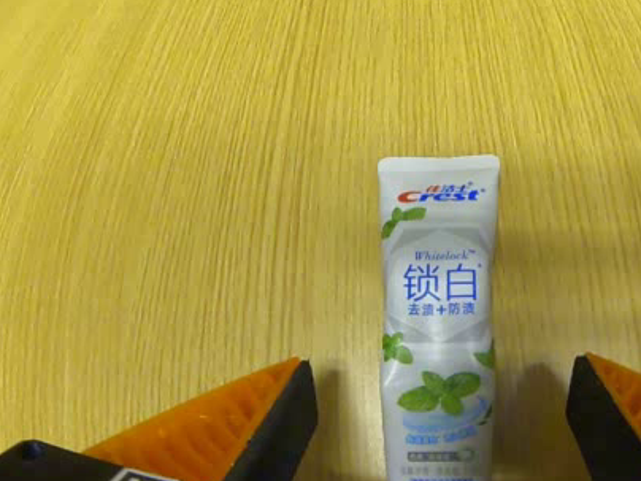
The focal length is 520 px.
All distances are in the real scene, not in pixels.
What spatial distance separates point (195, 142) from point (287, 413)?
0.470ft

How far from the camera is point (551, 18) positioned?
8.18 inches

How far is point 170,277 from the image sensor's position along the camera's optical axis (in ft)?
0.66

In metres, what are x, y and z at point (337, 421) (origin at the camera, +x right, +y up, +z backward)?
(0.002, -0.071, -0.167)

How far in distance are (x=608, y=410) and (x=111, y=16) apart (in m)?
0.34

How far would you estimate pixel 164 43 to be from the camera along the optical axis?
0.26 meters

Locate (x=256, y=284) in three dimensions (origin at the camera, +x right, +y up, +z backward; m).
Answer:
(-0.025, -0.019, -0.191)

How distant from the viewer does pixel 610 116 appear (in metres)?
0.18

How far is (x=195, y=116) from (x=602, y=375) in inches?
8.01

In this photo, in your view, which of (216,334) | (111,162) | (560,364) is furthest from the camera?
(111,162)

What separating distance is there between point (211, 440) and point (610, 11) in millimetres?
268

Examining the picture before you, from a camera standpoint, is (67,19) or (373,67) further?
(67,19)

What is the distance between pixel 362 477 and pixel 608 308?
0.11m

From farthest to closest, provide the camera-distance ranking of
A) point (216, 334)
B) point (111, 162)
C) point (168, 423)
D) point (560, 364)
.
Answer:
point (111, 162) > point (216, 334) > point (560, 364) > point (168, 423)

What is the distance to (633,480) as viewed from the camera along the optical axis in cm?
8.8

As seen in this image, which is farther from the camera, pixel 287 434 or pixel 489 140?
pixel 489 140

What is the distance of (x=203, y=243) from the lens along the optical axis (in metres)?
0.20

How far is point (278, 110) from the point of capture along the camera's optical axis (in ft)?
0.71

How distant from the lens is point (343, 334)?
0.18 m

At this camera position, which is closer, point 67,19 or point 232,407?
point 232,407

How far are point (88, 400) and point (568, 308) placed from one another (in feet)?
0.64

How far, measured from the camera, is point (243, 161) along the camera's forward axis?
212 mm

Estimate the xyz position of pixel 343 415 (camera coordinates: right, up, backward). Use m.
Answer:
(0.005, -0.068, -0.167)
